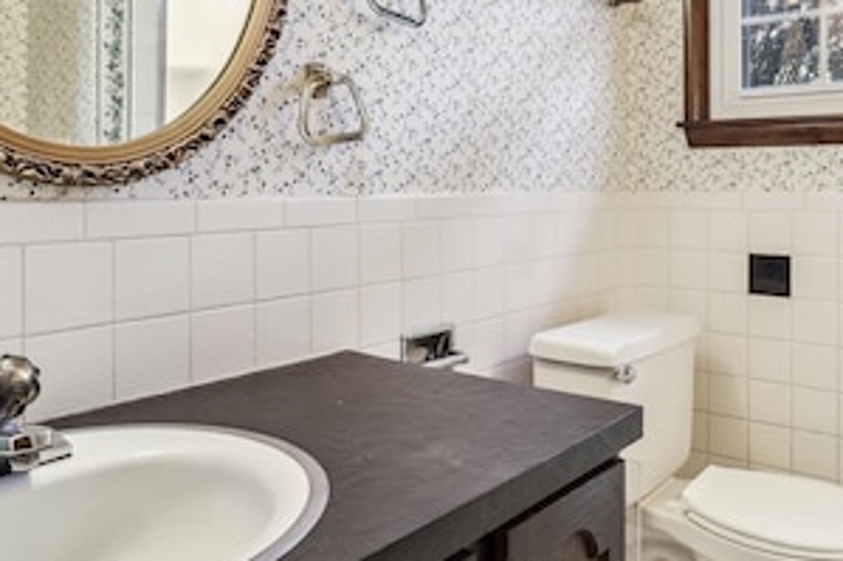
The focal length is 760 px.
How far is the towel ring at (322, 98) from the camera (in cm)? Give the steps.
Edges: (319, 62), (319, 147)
Real span ~ 14.8 cm
Apparent span = 147 - 62 = 85 px
Distance = focal length * real span / apparent span = 760 * 14.8 / 85 = 132.3 cm
